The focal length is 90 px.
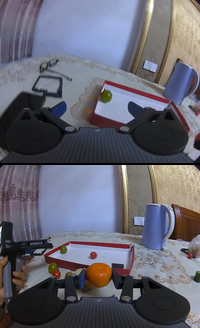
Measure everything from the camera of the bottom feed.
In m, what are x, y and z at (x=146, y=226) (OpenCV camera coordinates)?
(0.248, -0.116, 0.432)

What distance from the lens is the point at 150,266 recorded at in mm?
281

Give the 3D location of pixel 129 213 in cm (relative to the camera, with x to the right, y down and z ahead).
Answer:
(32.5, -37.3, 90.1)

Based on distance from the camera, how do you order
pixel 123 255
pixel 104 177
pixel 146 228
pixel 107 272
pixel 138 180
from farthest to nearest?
pixel 104 177
pixel 138 180
pixel 146 228
pixel 123 255
pixel 107 272

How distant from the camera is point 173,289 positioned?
165 millimetres

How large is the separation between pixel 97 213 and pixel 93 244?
28.70 inches

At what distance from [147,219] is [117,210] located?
65.4 centimetres

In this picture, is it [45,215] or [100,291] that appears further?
[45,215]

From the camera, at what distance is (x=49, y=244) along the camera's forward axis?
0.243m

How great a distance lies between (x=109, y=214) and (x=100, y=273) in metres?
1.015

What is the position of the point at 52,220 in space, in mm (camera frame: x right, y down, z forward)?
(-674, -402, 1185)

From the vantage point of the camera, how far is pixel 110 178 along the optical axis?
2.867 feet

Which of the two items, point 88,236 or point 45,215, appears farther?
point 45,215

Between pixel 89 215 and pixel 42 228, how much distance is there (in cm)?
80.1

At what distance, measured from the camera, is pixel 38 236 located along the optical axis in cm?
128.5

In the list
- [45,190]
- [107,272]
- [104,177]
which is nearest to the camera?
[107,272]

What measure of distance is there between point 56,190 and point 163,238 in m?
1.338

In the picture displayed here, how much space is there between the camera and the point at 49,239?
2.142 ft

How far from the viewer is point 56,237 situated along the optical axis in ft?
2.390

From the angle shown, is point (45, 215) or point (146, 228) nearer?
point (146, 228)

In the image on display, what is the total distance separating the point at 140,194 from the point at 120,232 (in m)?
0.504

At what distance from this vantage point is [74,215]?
1.108 metres

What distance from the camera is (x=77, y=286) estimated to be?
92mm
